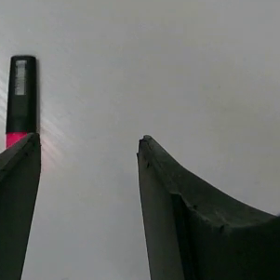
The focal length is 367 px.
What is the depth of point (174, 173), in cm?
10.0
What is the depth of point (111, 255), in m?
0.317
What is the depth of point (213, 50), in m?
0.348
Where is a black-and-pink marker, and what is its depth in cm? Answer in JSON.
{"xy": [20, 101], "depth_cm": 32.9}
